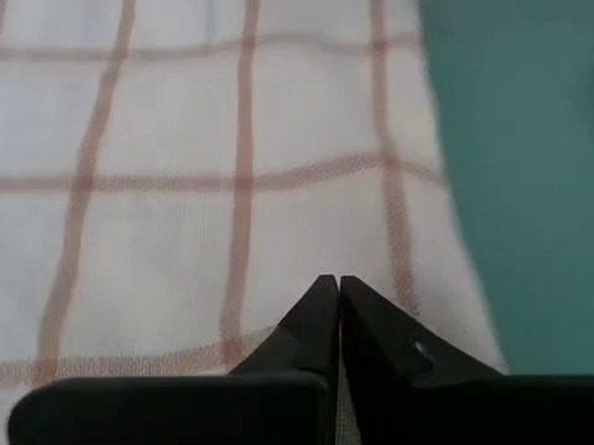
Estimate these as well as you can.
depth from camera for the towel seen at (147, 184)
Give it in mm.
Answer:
146
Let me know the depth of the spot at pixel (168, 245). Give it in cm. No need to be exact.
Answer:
14
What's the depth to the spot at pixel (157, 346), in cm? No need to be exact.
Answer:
12
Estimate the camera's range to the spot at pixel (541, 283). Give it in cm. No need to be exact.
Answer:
15
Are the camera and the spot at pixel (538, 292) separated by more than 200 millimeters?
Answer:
No.
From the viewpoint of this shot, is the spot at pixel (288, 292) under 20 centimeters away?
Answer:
Yes.
